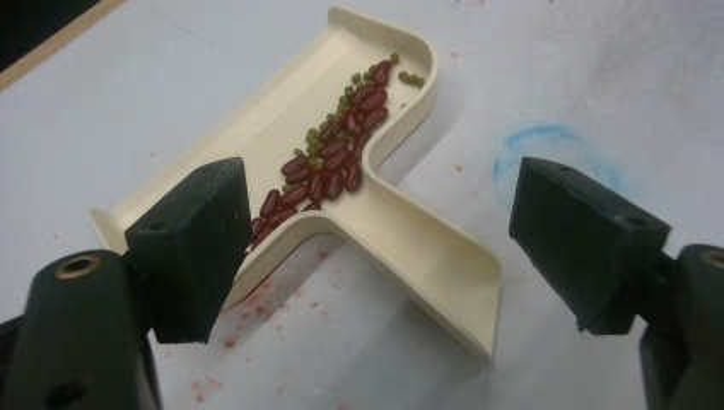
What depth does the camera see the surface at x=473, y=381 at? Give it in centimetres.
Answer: The surface at x=473, y=381 sits 12.0 cm from the camera.
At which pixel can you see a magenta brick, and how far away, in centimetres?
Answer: The camera can't see the magenta brick from here.
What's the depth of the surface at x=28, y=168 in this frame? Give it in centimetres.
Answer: The range from the camera to the surface at x=28, y=168 is 24.4 cm.
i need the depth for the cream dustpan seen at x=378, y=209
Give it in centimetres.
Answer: Measured from the camera, the cream dustpan seen at x=378, y=209 is 16.1 cm away.
